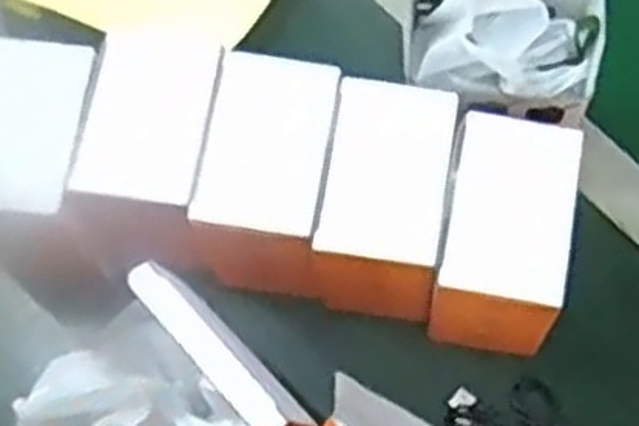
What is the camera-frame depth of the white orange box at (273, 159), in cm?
61.3
